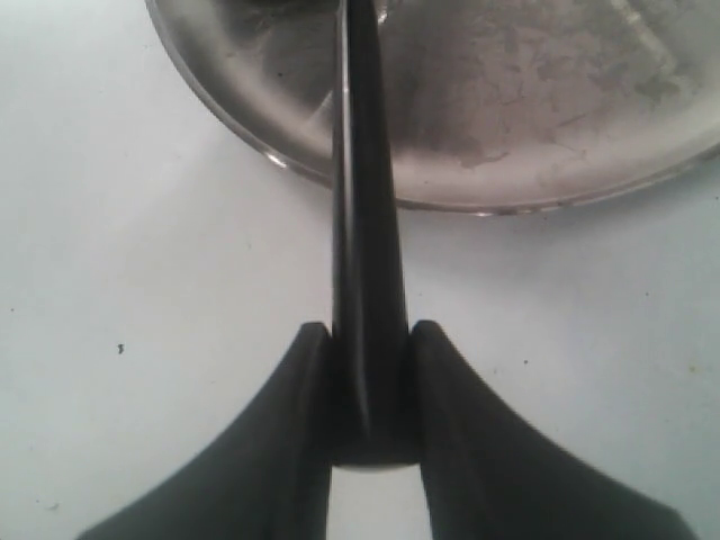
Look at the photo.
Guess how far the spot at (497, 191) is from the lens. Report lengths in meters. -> Roughly 0.187 m from the viewpoint.
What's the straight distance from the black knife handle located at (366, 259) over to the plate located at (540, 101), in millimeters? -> About 107 mm apart.
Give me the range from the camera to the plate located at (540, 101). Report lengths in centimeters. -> Estimated at 19.2 cm.
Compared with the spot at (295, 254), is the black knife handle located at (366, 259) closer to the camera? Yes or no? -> Yes.
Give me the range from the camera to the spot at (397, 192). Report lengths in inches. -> It's about 7.6 in away.
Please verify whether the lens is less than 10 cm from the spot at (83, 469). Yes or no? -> No.
